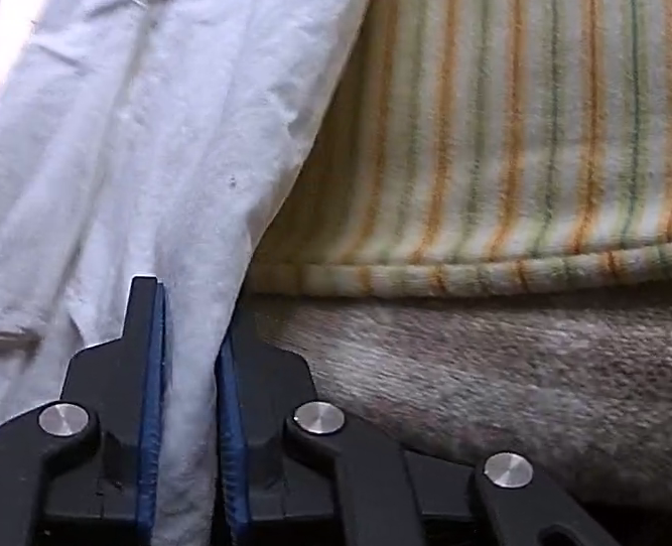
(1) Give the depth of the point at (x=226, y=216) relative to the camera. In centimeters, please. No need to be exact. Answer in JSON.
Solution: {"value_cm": 13}
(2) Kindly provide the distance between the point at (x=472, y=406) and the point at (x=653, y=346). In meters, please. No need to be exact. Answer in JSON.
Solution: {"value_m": 0.04}
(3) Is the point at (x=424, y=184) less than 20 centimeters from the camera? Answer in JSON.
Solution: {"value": true}
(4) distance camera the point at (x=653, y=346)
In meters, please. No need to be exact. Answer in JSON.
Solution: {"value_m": 0.11}
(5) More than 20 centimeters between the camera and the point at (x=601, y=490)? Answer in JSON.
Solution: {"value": false}
